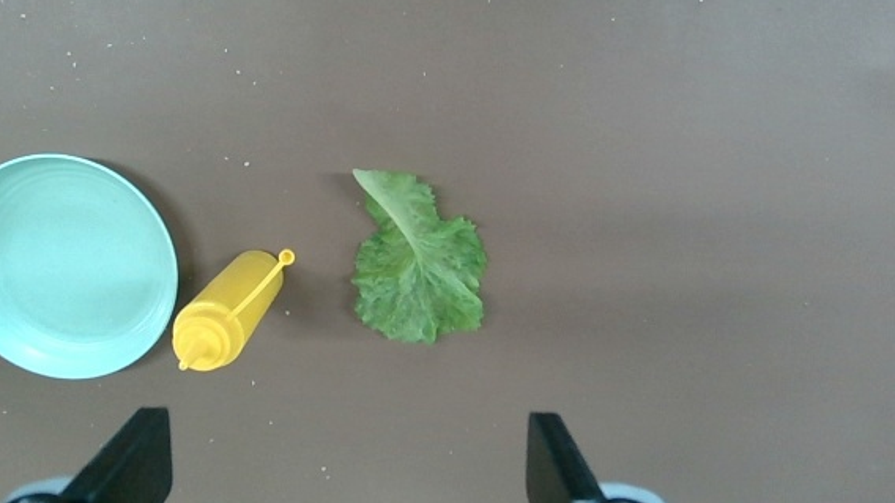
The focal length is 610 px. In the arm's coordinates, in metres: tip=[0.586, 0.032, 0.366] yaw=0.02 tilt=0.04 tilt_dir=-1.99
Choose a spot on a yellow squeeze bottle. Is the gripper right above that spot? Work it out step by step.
Yellow squeeze bottle: at (213, 328)
Spot straight below the gripper: (385, 209)
Error right in the image ≈ -0.107 m
Error up in the image ≈ -0.053 m
Image right, in the arm's axes = (cos(yaw), sin(yaw)) = (cos(0.02), sin(0.02)) = (1.000, 0.020)
Image up, in the arm's axes = (-sin(yaw), cos(yaw)) = (-0.020, 1.000)
Move = error right · image right + error up · image up = -0.107 · (1.000, 0.020) + (-0.053) · (-0.020, 1.000) = (-0.106, -0.055) m
New position = tip + move = (0.586, 0.032) + (-0.106, -0.055) = (0.480, -0.023) m
Distance to move = √((-0.106)² + (-0.055)²) = 0.119 m
Lined up (within 0.02 m)? 0.119 ≥ 0.02, so no
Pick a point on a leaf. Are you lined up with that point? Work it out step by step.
Leaf: at (419, 268)
Spot straight below the gripper: (385, 209)
Error right in the image ≈ 0.029 m
Error up in the image ≈ -0.051 m
Image right, in the arm's axes = (cos(yaw), sin(yaw)) = (cos(0.02), sin(0.02)) = (1.000, 0.020)
Image up, in the arm's axes = (-sin(yaw), cos(yaw)) = (-0.020, 1.000)
Move = error right · image right + error up · image up = 0.029 · (1.000, 0.020) + (-0.051) · (-0.020, 1.000) = (0.030, -0.050) m
New position = tip + move = (0.586, 0.032) + (0.030, -0.050) = (0.616, -0.018) m
Distance to move = √(0.030² + (-0.050)²) = 0.058 m
Lined up (within 0.02 m)? 0.058 ≥ 0.02, so no
